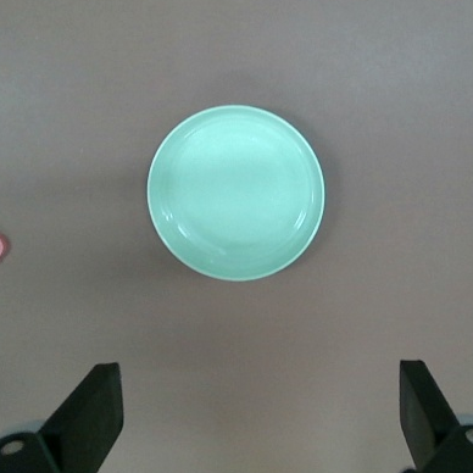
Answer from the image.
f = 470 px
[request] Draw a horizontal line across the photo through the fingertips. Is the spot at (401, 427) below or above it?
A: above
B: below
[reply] B: below
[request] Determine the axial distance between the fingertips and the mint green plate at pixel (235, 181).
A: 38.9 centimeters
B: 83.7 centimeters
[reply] A: 38.9 centimeters
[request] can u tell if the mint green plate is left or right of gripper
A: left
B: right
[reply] A: left
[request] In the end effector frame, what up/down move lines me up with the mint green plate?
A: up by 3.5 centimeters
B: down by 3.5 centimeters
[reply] A: up by 3.5 centimeters
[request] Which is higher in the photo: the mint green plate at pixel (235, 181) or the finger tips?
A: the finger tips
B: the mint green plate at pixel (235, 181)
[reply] B: the mint green plate at pixel (235, 181)
